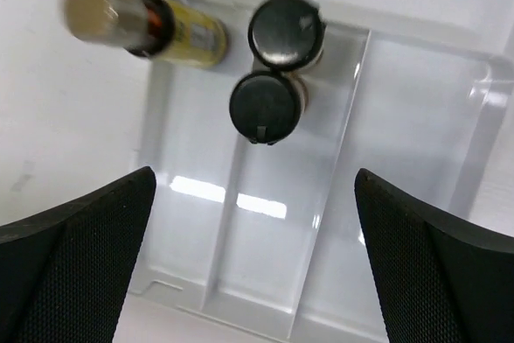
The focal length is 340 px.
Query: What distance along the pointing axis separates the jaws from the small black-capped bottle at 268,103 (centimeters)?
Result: 5.0 centimeters ahead.
